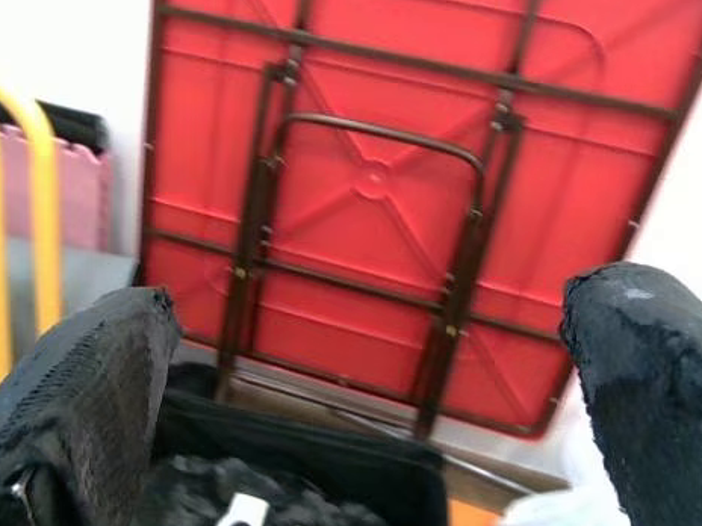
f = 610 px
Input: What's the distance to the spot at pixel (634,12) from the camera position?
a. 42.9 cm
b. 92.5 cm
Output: b
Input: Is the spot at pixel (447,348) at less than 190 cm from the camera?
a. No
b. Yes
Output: b
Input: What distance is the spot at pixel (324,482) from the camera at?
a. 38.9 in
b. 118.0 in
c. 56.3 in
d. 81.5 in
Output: a
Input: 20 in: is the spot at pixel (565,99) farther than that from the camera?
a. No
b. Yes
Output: b
